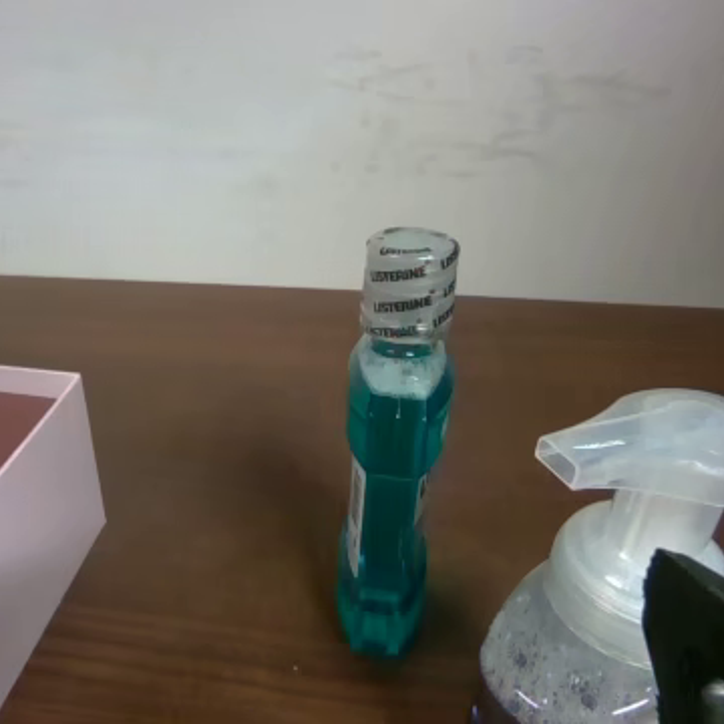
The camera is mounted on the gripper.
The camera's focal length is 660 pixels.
<question>To move the view from the blue mouthwash bottle near 399,363 over to the small bottle near 676,449, should the camera pan left or right?</question>
<answer>Right</answer>
<question>If the image were flipped so that up becomes down, which side of the blue mouthwash bottle near 399,363 would the small bottle near 676,449 be on, right or left?</question>
<answer>Right</answer>
<question>Pulled directly away from the camera, would the small bottle near 676,449 lead the way ahead of the blue mouthwash bottle near 399,363?</question>
<answer>No</answer>
